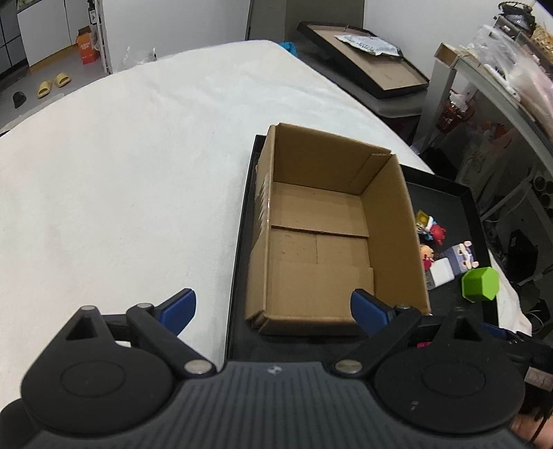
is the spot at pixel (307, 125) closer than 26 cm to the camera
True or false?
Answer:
False
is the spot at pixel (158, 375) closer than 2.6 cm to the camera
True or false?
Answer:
False
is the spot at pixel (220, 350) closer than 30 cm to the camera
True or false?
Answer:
True
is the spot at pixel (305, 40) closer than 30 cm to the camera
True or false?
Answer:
False
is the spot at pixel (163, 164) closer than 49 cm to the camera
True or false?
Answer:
True
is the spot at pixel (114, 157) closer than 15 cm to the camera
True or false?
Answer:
False
